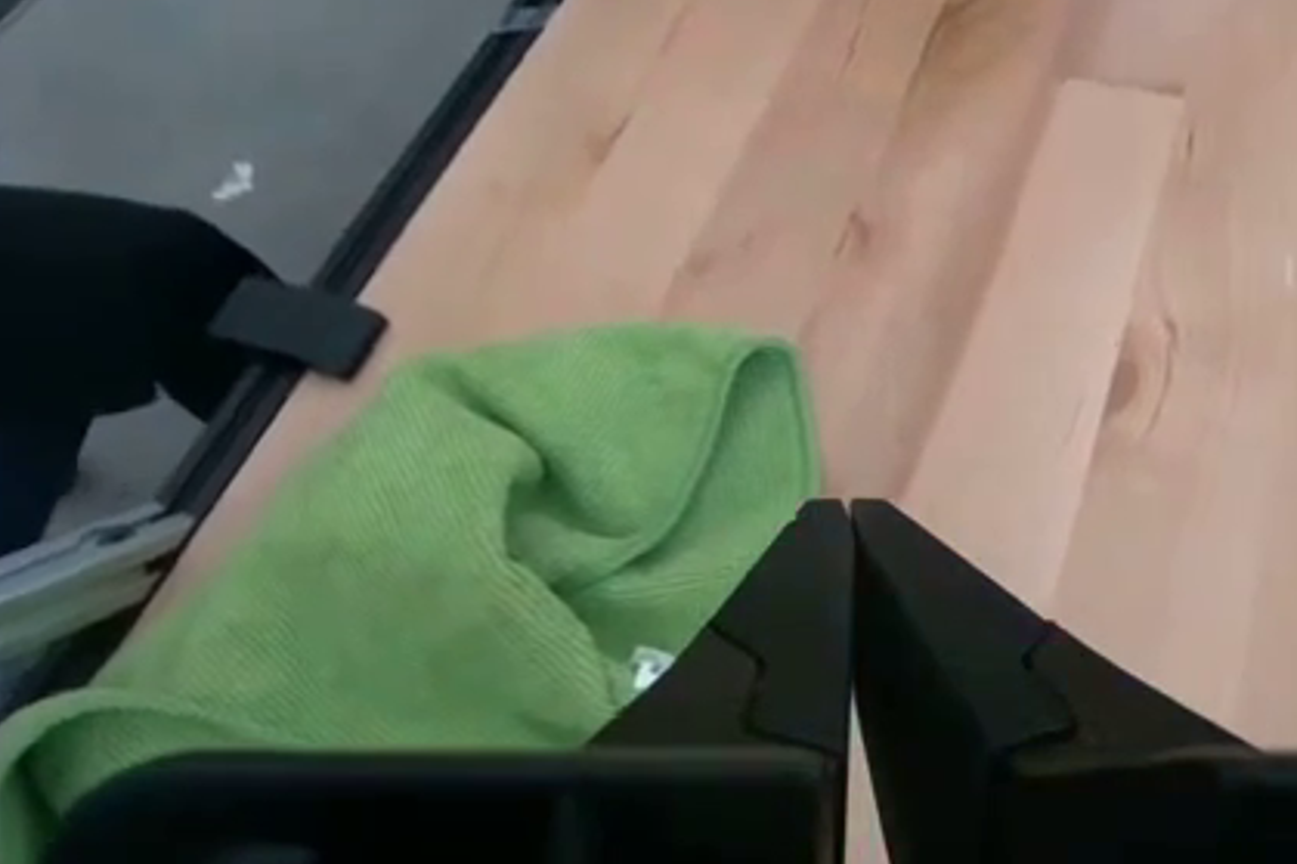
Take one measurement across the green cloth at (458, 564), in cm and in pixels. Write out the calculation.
Real size: about 20.2 cm
Edge pixels: (103, 672), (814, 457)
Size in pixels = sqrt((814 - 103)^2 + (672 - 457)^2) = 743 px
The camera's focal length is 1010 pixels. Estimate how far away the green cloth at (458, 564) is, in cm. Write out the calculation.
Depth = focal length * real size / size in pixels = 1010 * 20.2 / 743 = 27.5 cm
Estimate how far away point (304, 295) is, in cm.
33.7
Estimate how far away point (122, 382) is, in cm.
34.8
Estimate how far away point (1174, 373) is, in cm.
29.0
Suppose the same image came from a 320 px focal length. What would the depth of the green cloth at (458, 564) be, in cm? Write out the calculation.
Depth = focal length * real size / size in pixels = 320 * 20.2 / 743 = 8.7 cm
